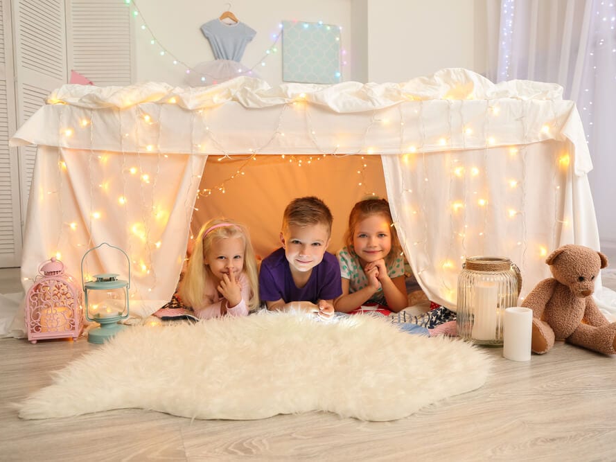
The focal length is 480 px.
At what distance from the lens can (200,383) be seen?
3.82 feet

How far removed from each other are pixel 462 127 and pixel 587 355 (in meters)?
0.87

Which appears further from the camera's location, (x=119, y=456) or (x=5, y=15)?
(x=5, y=15)

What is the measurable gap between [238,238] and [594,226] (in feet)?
4.48

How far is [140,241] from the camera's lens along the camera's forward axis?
1820 millimetres

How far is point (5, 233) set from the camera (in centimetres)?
358

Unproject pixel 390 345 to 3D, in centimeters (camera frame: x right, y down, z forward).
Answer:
(24, 33, 140)

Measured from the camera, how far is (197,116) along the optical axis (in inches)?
68.6

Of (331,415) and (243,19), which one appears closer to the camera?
(331,415)

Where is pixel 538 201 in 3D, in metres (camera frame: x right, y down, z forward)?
(0.88, -0.11, 1.84)

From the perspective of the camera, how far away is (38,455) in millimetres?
919

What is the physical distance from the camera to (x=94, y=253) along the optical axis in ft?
5.94

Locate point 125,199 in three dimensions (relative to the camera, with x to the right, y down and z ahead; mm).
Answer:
(-684, -117, 1799)

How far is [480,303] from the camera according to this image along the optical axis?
1.54 m

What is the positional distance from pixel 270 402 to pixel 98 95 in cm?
125

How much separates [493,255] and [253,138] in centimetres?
100

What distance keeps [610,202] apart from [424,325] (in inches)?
74.1

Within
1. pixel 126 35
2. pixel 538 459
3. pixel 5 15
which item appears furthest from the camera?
pixel 126 35

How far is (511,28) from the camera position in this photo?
367 centimetres

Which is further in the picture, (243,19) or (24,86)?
(243,19)

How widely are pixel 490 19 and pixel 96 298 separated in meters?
3.71

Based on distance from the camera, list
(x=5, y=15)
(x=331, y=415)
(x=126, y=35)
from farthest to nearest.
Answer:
(x=126, y=35) > (x=5, y=15) > (x=331, y=415)

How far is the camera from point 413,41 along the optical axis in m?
4.38
